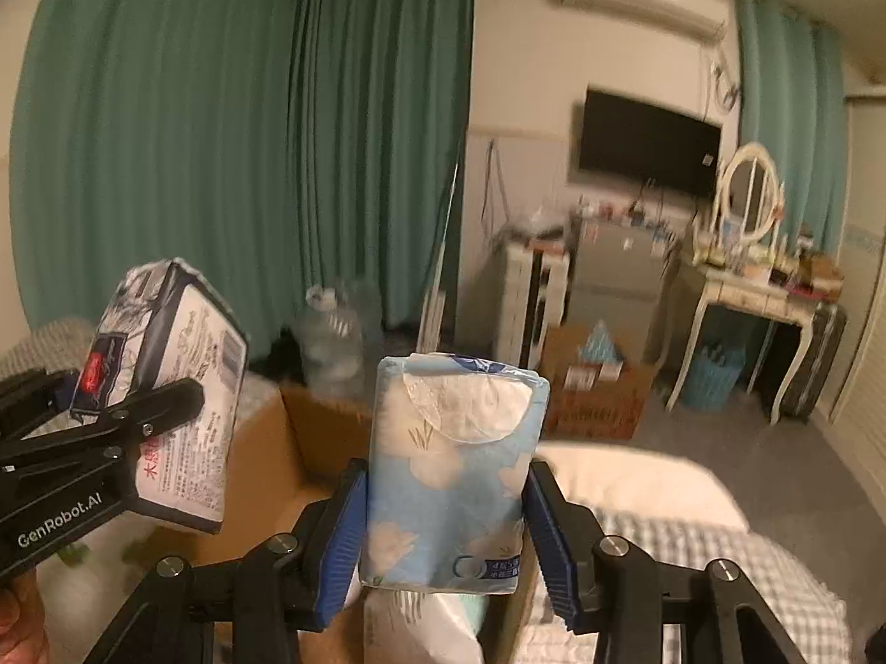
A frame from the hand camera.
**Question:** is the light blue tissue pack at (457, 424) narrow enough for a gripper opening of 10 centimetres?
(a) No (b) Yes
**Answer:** b

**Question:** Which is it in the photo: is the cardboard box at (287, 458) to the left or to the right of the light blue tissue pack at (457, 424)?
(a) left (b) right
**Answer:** a

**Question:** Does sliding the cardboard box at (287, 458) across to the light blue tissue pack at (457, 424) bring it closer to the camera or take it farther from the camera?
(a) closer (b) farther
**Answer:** a

